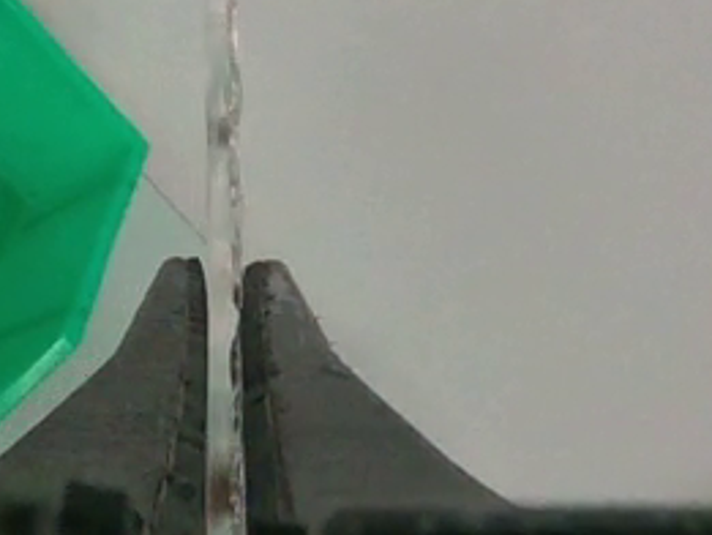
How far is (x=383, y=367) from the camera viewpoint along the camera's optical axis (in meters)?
0.83

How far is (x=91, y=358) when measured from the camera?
2.020 feet

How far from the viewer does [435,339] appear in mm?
814

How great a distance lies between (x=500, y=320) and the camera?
0.80 meters

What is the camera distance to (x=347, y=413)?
0.10 metres

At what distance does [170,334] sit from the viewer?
11.2 centimetres

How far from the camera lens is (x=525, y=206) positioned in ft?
2.42

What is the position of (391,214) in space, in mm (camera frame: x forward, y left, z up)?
(747, -20, 35)

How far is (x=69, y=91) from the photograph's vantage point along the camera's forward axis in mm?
562

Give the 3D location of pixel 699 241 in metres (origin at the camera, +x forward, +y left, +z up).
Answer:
(0.747, -0.208, 0.018)

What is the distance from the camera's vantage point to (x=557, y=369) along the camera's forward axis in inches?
32.45

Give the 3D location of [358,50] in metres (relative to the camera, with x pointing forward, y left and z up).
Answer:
(0.673, 0.000, 0.126)
